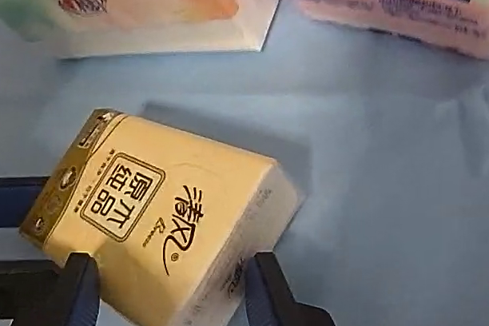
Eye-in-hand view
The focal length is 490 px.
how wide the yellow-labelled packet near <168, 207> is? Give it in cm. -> 5.0 cm
